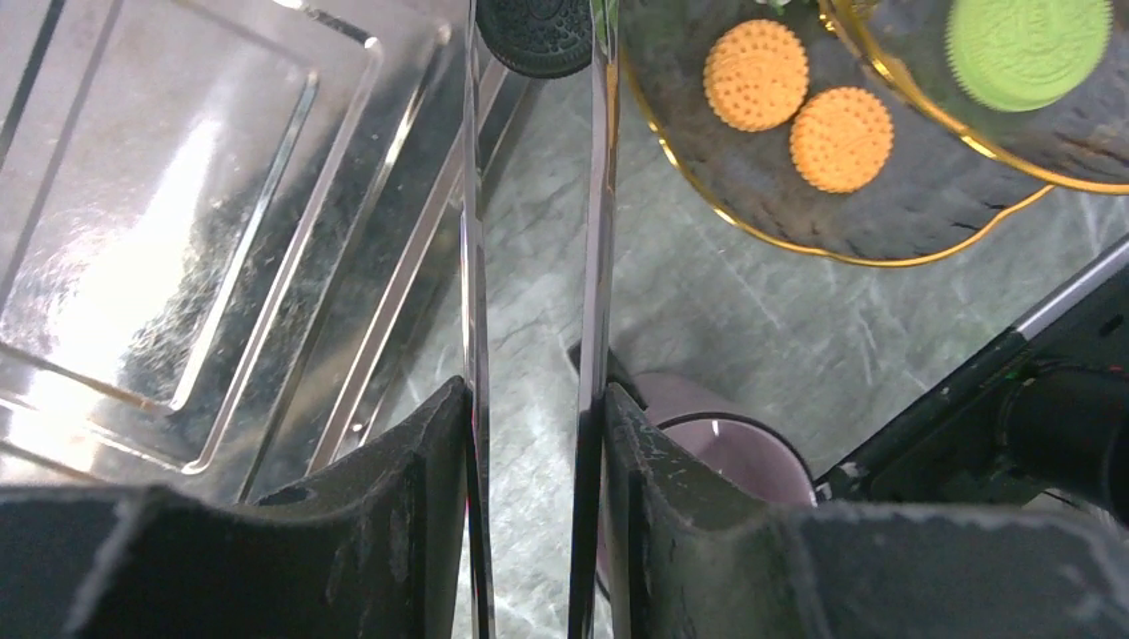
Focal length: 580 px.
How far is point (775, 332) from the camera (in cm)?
29.3
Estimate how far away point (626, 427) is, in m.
0.107
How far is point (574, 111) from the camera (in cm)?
27.0
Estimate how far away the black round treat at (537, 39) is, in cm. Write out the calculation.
Real size ≈ 3.4 cm
Endpoints: (483, 39), (591, 39)
Size in pixels = 591 - 483 = 108 px
Distance from the camera = focal length · real size / size in pixels = 580 · 3.4 / 108 = 18.3 cm
